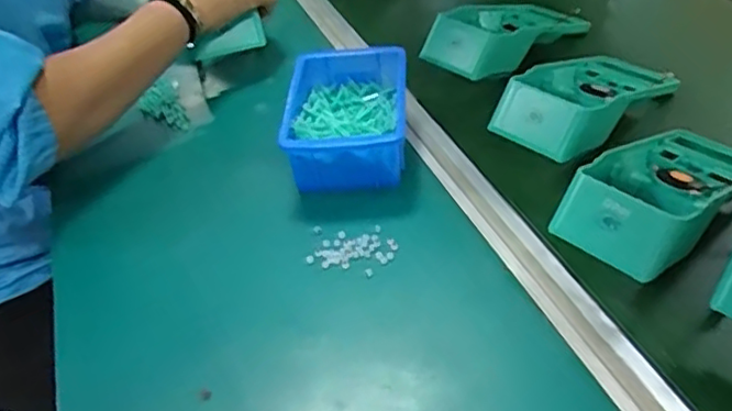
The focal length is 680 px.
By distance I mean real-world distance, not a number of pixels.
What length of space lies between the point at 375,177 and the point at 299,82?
0.12m

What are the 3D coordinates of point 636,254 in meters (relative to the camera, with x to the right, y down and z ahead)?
(0.171, 0.031, 0.431)

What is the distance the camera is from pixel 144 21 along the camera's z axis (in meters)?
0.63

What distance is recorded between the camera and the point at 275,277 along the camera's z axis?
0.48 meters

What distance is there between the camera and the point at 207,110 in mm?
679

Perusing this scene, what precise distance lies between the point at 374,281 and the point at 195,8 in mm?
344

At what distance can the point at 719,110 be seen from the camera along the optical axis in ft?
3.42

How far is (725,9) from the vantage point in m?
1.01

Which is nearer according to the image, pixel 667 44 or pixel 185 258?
pixel 185 258

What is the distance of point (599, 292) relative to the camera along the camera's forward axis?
17.71 inches

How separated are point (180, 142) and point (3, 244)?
213 millimetres

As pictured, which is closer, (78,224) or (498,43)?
(78,224)

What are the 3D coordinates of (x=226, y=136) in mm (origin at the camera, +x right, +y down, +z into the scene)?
(-130, -64, 640)

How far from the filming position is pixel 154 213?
0.55m

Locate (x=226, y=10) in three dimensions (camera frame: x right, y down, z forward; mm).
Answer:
(-137, -193, 677)

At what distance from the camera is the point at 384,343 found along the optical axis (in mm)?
427

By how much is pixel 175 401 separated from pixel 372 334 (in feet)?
0.41

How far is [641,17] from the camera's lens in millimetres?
1062

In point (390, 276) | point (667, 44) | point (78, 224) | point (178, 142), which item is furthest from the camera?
point (667, 44)

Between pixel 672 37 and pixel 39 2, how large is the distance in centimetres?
89.4

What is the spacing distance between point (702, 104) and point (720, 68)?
2.28 inches

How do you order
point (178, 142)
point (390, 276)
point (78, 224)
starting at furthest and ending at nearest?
point (178, 142) > point (78, 224) > point (390, 276)
